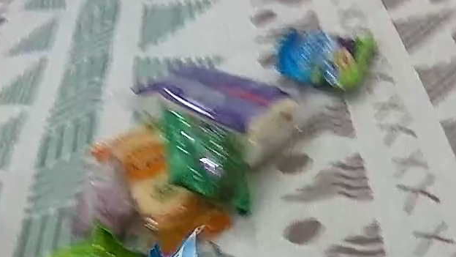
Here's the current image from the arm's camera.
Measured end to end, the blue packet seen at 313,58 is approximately 5.6 cm.
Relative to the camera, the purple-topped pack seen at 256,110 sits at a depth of 27.9 cm.
